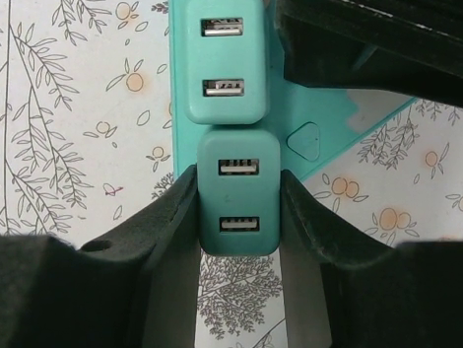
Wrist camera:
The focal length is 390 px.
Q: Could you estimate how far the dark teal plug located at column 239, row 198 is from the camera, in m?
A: about 0.120 m
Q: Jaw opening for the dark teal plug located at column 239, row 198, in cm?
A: about 2.4 cm
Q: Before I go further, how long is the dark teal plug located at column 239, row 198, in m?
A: about 0.039 m
